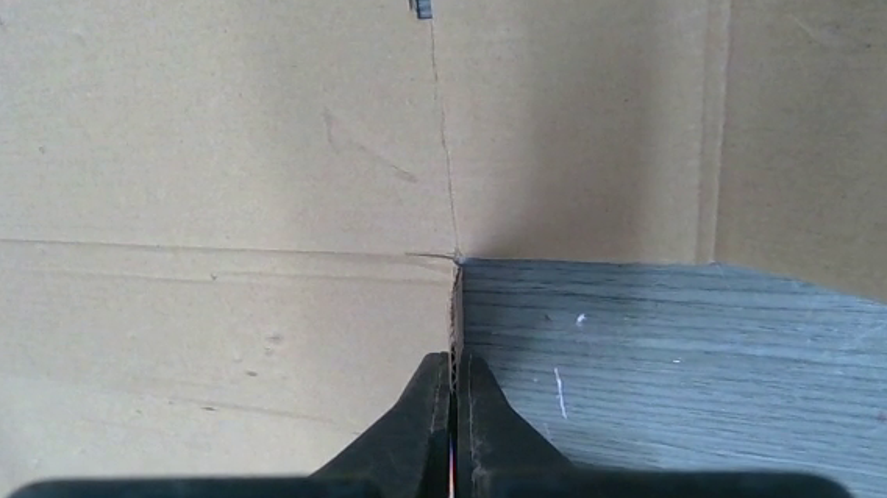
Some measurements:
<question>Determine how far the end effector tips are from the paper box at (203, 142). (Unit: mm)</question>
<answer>101</answer>
